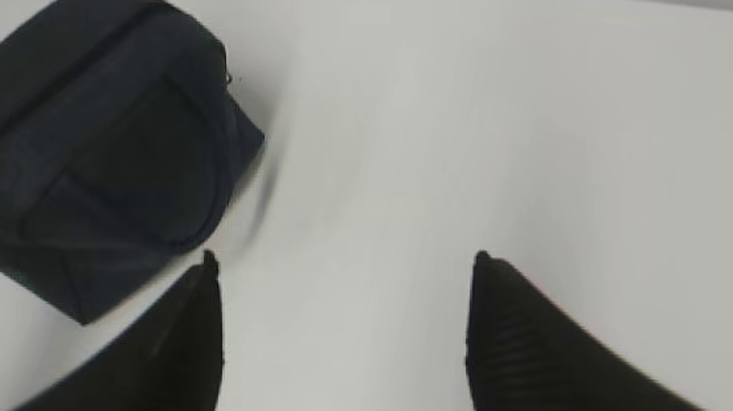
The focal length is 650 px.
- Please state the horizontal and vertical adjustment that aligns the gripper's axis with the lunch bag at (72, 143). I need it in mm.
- It's 167 mm to the left and 81 mm down in the gripper's frame.
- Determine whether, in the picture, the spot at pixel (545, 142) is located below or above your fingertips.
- In the picture, the spot at pixel (545, 142) is above the fingertips.
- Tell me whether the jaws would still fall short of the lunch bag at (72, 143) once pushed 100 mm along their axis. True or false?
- True.
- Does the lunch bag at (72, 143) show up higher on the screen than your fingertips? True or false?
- True.
